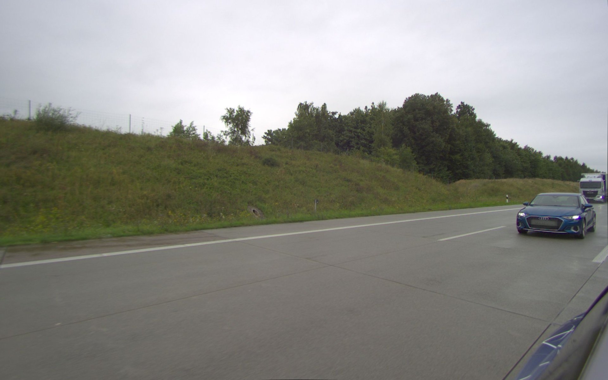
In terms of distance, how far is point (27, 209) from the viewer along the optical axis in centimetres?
1204

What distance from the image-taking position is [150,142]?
21.5m

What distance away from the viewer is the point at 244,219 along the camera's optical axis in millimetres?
13395

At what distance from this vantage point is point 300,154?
103 ft

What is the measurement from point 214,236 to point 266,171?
1409 centimetres

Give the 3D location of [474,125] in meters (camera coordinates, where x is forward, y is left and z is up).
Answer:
(78.10, -43.39, 14.53)

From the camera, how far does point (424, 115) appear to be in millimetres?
65616

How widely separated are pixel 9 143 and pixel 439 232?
777 inches

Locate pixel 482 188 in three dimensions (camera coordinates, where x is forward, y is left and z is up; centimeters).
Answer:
(5253, -3054, -40)

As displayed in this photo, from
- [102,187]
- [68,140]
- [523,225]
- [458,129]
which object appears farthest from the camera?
[458,129]

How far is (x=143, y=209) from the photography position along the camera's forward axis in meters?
14.1

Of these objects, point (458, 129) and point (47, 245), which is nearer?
point (47, 245)

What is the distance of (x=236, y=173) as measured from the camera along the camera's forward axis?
20.9 meters

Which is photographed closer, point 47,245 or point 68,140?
point 47,245

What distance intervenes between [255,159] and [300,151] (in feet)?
25.2

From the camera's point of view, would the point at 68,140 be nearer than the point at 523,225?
No

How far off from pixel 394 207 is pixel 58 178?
61.6 feet

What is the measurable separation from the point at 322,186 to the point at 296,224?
12.1 m

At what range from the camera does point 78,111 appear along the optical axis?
19.0m

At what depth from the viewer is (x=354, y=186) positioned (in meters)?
26.9

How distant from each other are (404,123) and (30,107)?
58973mm

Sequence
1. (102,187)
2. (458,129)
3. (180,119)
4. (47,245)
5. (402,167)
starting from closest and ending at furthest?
(47,245)
(102,187)
(180,119)
(402,167)
(458,129)

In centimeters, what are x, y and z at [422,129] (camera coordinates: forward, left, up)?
(6324, -2466, 1099)
